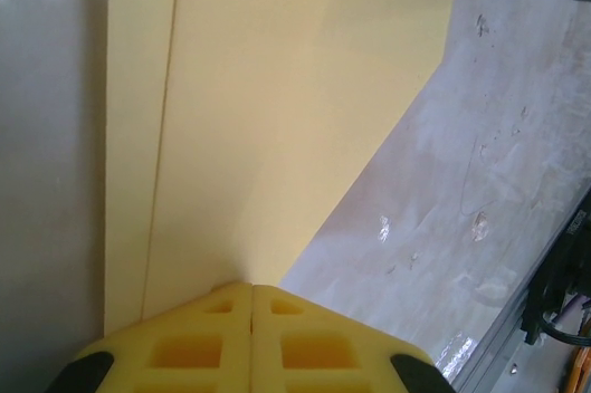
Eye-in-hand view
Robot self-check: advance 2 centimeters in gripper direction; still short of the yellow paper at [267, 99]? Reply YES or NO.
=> NO
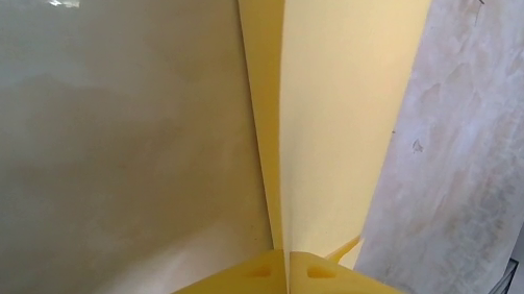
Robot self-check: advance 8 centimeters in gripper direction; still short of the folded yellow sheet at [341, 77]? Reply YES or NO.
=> NO
